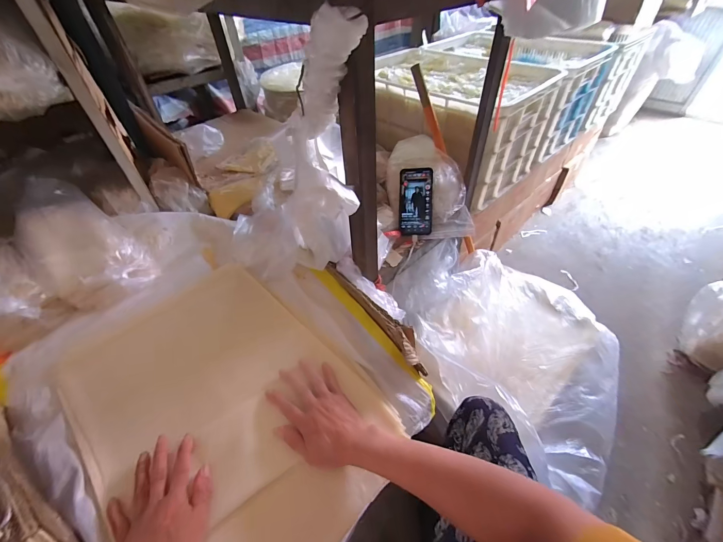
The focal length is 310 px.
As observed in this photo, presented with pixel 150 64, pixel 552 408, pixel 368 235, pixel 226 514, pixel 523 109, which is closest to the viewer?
pixel 226 514

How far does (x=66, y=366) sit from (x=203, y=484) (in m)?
0.321

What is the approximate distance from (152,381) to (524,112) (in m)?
1.013

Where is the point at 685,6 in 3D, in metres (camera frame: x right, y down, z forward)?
(1.701, -1.392, 1.621)

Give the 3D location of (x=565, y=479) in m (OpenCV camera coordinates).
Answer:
(0.420, 0.429, 0.635)

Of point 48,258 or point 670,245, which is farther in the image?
point 670,245

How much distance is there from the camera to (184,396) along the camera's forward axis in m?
0.464

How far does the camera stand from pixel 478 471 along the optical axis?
1.007 feet

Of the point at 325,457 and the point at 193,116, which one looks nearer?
the point at 325,457

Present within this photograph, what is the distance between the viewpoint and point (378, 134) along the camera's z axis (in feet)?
3.380

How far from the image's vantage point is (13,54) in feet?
1.619

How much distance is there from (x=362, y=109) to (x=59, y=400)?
0.616 metres

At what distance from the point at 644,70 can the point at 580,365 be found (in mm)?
2154

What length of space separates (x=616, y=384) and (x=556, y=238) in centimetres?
84.3

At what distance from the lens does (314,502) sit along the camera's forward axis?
387 mm

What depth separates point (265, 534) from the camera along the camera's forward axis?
36.4 cm

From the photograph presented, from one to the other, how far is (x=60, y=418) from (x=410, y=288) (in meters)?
0.681

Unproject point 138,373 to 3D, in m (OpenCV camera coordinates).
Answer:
(-0.354, 0.163, 0.491)

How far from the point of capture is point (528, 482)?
0.279 meters

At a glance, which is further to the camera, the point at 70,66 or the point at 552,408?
the point at 552,408

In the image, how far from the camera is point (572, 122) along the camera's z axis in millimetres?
1151

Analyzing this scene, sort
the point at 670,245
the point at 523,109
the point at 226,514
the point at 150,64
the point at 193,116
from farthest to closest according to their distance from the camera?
the point at 193,116, the point at 670,245, the point at 150,64, the point at 523,109, the point at 226,514

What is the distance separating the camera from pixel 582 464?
0.656 metres
